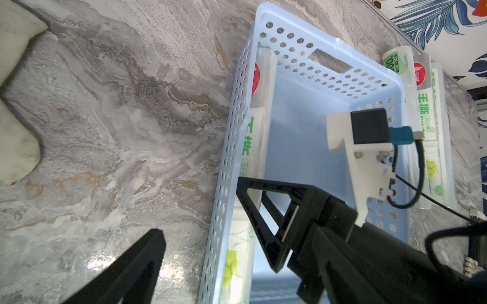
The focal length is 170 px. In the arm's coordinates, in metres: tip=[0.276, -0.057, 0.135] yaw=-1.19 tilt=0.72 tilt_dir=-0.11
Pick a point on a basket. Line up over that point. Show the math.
Basket: pixel (303, 79)
Where the gripper would land: (201, 202)
Gap right in the image: about 0.153 m
Gap up in the image: about 0.169 m
Image right, in the arm's axes = (cos(yaw), sin(yaw)) = (cos(-1.19), sin(-1.19)) = (0.372, -0.928)
Image up, in the arm's axes = (-sin(yaw), cos(yaw)) = (0.928, 0.372)
Move = gap right * image right + gap up * image up = 0.153 * (0.372, -0.928) + 0.169 * (0.928, 0.372) = (0.214, -0.079) m
Target = tip + move = (0.276, -0.057) + (0.214, -0.079) = (0.490, -0.136) m
Length of the move = sqrt(0.214^2 + (-0.079)^2) = 0.228 m
Lined up before the move (within 0.02 m)? 0.228 >= 0.02, so no
